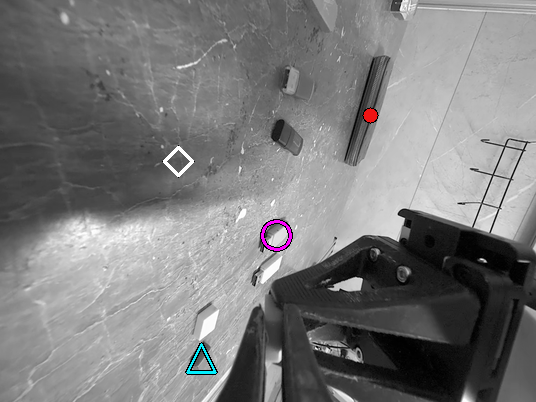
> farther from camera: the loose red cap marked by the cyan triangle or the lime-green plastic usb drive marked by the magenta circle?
Of the two, the loose red cap marked by the cyan triangle and the lime-green plastic usb drive marked by the magenta circle, the farther is the lime-green plastic usb drive.
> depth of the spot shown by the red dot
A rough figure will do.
The camera is separated from the spot shown by the red dot by 423 mm.
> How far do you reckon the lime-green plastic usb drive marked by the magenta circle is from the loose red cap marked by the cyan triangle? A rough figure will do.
The Euclidean distance from the lime-green plastic usb drive marked by the magenta circle to the loose red cap marked by the cyan triangle measures 117 mm.
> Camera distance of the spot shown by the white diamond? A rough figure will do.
The scene depth at the spot shown by the white diamond is 112 mm.
